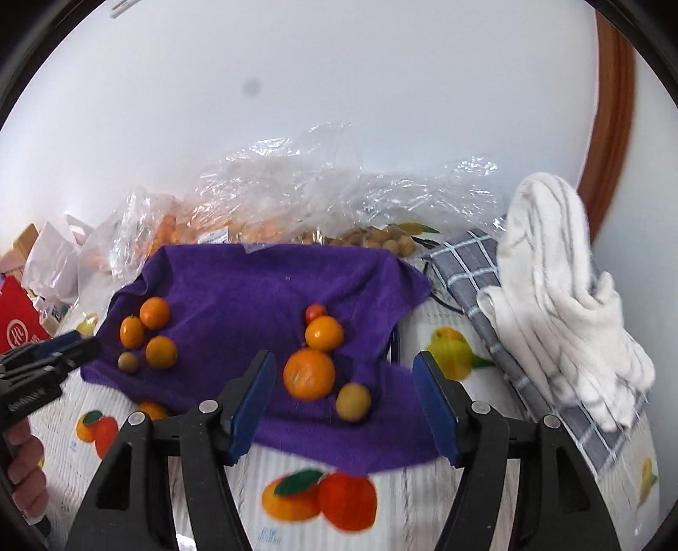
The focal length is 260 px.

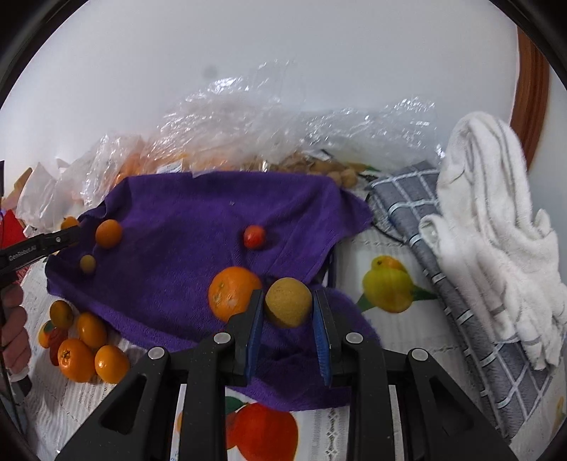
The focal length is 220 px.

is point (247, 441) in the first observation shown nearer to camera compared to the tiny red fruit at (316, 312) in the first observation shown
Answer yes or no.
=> yes
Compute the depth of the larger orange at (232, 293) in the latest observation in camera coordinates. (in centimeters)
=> 13.9 cm
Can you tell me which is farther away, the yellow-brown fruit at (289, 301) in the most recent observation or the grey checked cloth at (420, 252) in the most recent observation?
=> the grey checked cloth
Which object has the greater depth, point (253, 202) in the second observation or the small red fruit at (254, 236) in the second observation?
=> point (253, 202) in the second observation
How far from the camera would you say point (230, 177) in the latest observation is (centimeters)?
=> 25.1 cm
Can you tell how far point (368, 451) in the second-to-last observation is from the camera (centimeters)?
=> 14.6 cm
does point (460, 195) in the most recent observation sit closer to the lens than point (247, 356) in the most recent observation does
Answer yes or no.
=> no
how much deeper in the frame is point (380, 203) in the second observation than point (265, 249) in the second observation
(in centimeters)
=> 3.5 cm
